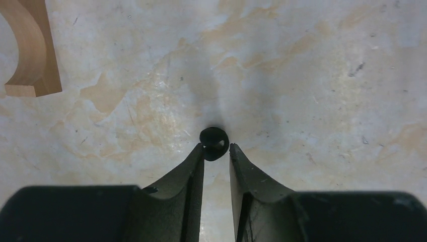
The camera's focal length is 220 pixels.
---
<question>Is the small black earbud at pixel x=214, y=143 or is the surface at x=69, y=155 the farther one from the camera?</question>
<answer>the surface at x=69, y=155</answer>
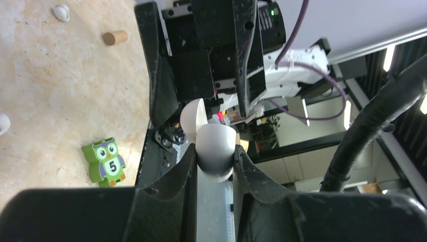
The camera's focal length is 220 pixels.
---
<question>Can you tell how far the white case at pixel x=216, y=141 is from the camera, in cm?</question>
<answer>roughly 12.2 centimetres</answer>
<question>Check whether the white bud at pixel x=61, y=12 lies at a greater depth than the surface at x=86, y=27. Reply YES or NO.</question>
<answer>NO</answer>
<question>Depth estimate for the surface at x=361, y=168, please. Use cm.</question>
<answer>roughly 405.6 centimetres</answer>
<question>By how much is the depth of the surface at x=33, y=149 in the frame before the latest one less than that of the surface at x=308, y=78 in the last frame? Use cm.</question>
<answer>24.2 centimetres</answer>
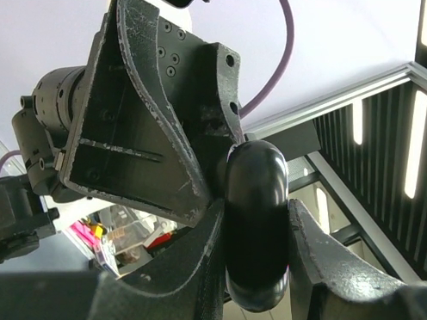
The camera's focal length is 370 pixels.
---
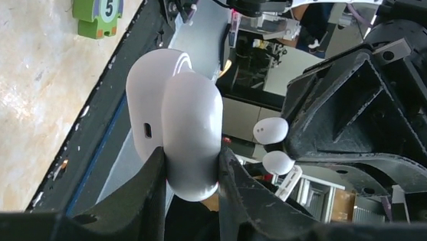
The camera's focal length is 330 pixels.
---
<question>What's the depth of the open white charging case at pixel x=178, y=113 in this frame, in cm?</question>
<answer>roughly 12.0 centimetres</answer>
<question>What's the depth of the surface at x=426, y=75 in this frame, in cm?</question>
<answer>roughly 25.6 centimetres</answer>
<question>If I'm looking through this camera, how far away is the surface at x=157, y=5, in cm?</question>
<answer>roughly 43.2 centimetres</answer>
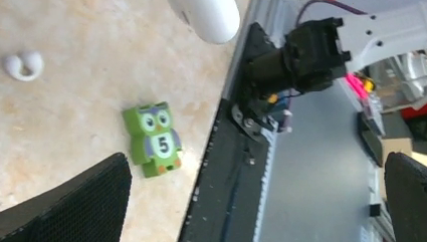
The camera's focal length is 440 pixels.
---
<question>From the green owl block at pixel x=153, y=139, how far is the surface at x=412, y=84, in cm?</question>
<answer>roughly 93.8 centimetres</answer>
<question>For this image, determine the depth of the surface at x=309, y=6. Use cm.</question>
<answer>roughly 88.4 centimetres</answer>
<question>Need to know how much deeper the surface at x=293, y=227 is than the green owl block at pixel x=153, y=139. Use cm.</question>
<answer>roughly 21.1 centimetres</answer>
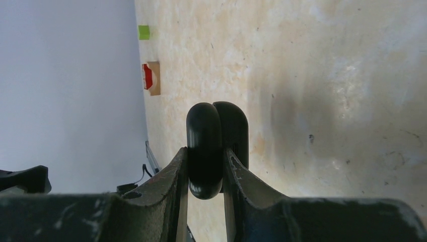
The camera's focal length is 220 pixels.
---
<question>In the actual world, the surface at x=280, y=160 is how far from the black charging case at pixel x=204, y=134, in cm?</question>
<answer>roughly 7.0 centimetres</answer>
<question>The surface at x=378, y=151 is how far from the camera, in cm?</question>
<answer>roughly 10.3 centimetres</answer>
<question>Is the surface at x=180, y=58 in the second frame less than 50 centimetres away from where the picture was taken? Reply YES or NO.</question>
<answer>YES</answer>
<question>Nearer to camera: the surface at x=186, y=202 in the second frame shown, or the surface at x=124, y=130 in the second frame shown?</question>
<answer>the surface at x=186, y=202 in the second frame shown</answer>
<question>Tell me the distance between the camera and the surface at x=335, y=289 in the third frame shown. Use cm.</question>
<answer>roughly 6.0 centimetres</answer>
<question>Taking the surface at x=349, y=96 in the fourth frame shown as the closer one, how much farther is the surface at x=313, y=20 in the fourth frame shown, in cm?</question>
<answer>roughly 119.4 centimetres</answer>
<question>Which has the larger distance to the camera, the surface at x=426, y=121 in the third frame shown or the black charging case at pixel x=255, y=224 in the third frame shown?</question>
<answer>the surface at x=426, y=121 in the third frame shown</answer>
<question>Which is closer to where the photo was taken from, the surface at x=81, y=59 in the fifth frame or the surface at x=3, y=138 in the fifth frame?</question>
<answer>the surface at x=3, y=138 in the fifth frame</answer>
